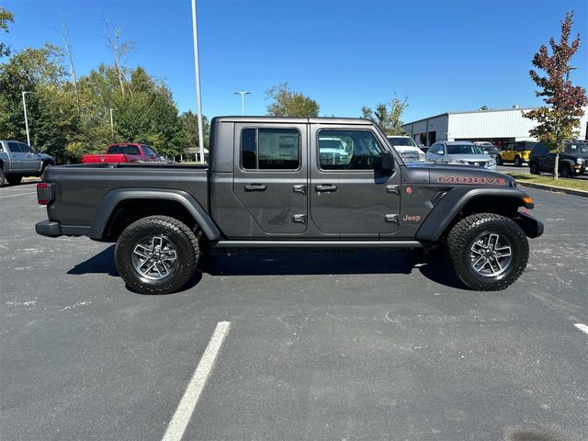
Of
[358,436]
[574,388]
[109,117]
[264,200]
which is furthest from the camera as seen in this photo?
[109,117]

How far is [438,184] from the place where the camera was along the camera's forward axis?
4.39 meters

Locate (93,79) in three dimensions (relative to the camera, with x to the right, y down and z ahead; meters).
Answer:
(-29.67, -20.85, 58.22)

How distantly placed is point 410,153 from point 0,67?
30.2m

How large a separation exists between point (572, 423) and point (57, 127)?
3888 centimetres

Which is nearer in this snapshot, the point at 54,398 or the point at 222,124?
the point at 54,398

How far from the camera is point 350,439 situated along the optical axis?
2.24 meters

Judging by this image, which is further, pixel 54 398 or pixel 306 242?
pixel 306 242

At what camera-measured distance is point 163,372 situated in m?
2.90

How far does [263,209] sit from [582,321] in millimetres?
3283

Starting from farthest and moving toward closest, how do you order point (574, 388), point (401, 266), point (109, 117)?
point (109, 117)
point (401, 266)
point (574, 388)

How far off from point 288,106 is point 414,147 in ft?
91.1

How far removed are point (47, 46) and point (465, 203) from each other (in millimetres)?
53636

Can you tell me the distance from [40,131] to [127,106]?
13.4 metres

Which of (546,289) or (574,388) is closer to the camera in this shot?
(574,388)

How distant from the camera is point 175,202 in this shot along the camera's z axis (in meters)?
4.34

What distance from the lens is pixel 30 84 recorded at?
1332 inches

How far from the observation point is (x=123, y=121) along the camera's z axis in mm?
40844

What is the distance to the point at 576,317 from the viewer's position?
3.77 meters

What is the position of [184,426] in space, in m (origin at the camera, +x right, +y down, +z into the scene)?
(-0.65, 1.23, 2.34)

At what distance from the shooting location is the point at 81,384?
276 cm

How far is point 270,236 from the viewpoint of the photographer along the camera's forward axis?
14.4ft

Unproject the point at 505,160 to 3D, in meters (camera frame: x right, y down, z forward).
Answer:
(17.54, -4.99, 32.62)
